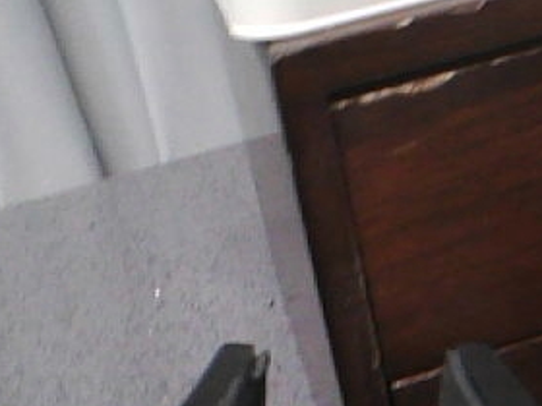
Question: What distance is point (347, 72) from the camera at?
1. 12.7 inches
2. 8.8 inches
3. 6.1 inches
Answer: 2

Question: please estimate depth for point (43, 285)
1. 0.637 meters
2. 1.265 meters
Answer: 1

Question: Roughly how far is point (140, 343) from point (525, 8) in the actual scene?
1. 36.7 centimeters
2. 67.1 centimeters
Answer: 1

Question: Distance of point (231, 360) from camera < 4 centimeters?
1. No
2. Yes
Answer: 1

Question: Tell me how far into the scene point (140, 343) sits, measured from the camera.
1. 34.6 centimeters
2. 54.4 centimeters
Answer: 2

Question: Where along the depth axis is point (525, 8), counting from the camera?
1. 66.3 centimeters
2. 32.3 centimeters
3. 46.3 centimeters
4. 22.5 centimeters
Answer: 4

